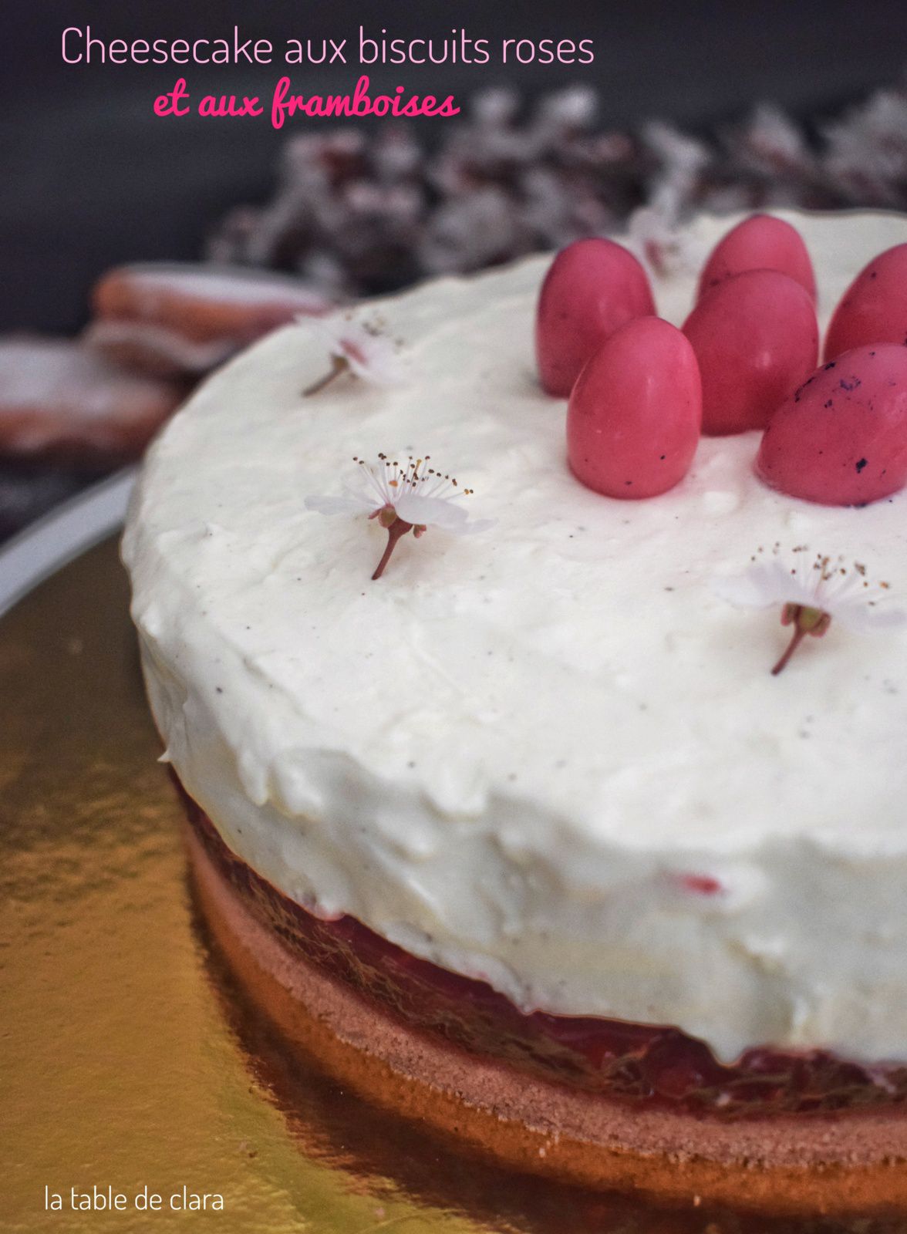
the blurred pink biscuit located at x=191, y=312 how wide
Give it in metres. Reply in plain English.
I'd say 0.028 m.
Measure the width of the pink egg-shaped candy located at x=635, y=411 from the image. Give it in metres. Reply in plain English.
About 0.019 m.
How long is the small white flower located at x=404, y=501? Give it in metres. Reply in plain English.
close to 0.027 m
